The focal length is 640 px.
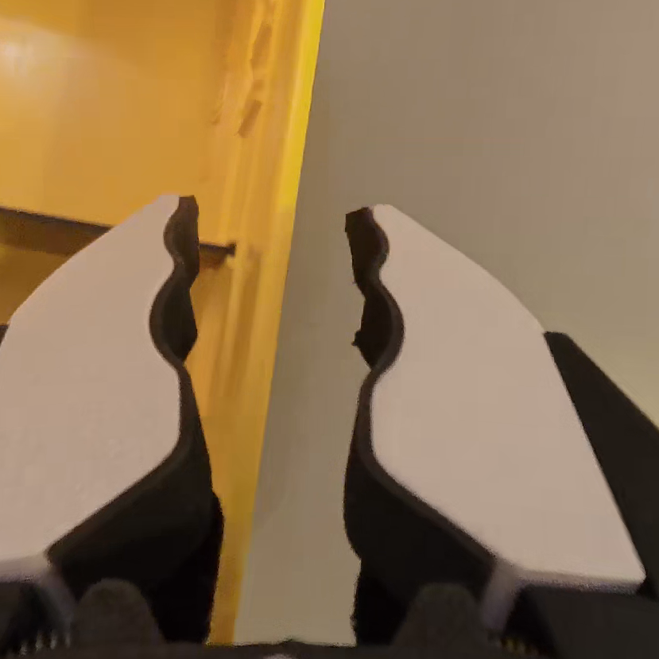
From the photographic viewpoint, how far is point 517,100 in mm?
281

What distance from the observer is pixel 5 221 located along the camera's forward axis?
0.182 meters

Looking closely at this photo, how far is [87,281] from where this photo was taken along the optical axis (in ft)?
0.316

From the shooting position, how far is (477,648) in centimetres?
6.1

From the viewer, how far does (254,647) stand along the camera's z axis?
0.180 ft

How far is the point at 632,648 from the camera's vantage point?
6.3 cm

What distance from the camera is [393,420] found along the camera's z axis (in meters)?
0.080
